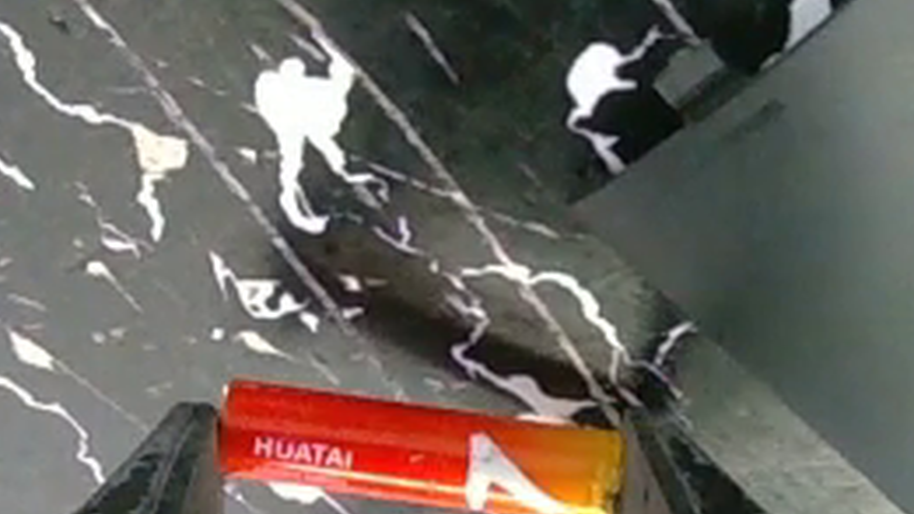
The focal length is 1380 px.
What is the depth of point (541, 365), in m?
0.149
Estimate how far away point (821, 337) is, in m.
0.130
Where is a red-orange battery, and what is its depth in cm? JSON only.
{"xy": [355, 445], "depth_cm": 14.6}
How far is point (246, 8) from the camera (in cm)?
13.0
